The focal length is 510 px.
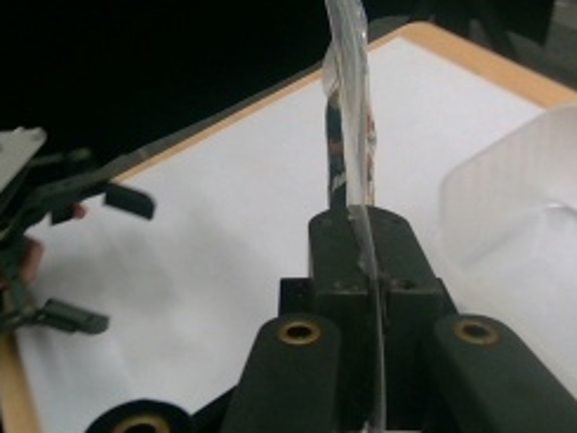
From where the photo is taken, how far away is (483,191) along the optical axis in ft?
1.147

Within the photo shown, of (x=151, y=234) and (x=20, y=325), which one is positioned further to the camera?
(x=151, y=234)

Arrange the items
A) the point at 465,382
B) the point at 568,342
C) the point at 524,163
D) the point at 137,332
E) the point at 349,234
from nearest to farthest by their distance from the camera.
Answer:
1. the point at 465,382
2. the point at 349,234
3. the point at 568,342
4. the point at 524,163
5. the point at 137,332

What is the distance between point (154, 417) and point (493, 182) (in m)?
0.335

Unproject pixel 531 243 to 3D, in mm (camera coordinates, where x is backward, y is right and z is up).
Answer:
(-379, 184, -21)

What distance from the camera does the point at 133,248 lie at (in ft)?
1.535

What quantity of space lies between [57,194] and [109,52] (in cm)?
81.3

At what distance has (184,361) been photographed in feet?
1.251

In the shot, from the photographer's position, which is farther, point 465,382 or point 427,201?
point 427,201

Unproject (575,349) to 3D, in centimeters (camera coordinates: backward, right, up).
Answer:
(-32.0, 18.5, -8.6)

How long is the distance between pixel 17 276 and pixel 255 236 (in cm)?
18.6

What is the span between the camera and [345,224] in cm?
10.6

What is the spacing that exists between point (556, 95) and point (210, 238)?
0.375 meters

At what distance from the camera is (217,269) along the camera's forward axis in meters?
0.432

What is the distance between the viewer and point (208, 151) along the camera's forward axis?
0.538m

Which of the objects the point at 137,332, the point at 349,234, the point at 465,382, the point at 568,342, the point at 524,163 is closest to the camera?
the point at 465,382

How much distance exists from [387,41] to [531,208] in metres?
0.319

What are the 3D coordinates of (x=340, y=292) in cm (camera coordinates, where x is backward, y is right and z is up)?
(-7.9, 0.8, -1.2)

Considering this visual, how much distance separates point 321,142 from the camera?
1.675ft

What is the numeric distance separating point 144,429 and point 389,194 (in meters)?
0.403

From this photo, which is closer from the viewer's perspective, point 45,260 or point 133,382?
point 133,382

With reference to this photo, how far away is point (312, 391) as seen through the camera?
0.060m

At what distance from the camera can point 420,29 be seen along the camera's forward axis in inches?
25.46
